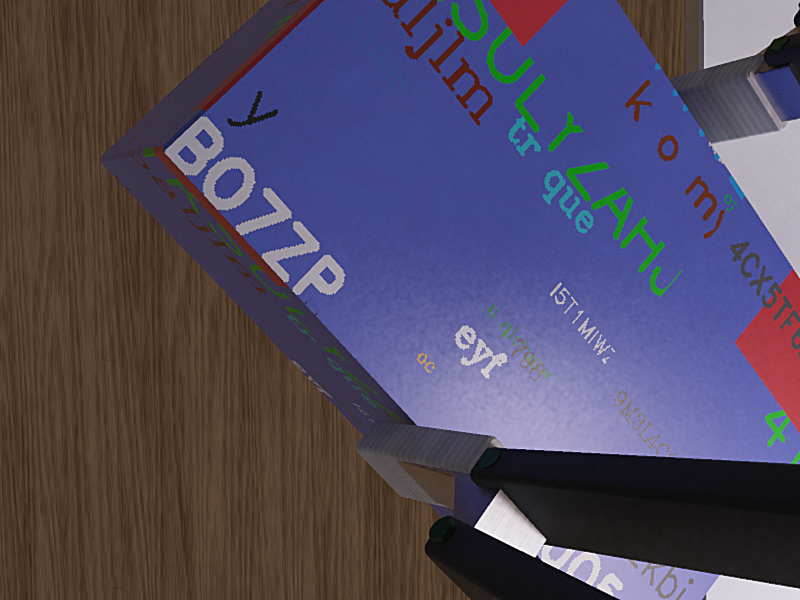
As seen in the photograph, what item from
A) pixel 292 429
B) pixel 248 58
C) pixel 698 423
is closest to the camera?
pixel 248 58

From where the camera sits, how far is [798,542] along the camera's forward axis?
13.2cm

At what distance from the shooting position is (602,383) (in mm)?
227

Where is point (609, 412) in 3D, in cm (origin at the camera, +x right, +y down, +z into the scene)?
(4.6, 2.5, 22.8)

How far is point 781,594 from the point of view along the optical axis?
56.9 centimetres

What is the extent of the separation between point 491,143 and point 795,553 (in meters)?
0.104

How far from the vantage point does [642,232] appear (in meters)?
0.228

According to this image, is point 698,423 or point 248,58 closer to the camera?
point 248,58

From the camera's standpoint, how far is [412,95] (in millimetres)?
200

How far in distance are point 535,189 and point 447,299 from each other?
0.030 m

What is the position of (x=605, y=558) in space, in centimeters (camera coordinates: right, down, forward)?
(4.6, 5.8, 23.2)

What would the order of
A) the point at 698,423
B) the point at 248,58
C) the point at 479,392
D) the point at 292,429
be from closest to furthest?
the point at 248,58, the point at 479,392, the point at 698,423, the point at 292,429

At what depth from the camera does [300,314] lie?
0.205m

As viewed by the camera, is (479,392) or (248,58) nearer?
(248,58)

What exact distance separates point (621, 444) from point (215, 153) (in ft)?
0.363

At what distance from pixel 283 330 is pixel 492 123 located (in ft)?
0.216

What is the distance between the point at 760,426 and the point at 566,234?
0.074m

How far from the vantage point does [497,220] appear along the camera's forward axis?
0.211 metres

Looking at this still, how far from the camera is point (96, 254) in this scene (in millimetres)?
1500

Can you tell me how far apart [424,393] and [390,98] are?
5.8cm

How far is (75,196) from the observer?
4.906 feet

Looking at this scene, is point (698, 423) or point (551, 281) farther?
point (698, 423)

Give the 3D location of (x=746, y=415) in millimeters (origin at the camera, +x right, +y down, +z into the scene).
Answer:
(82, 27, 247)
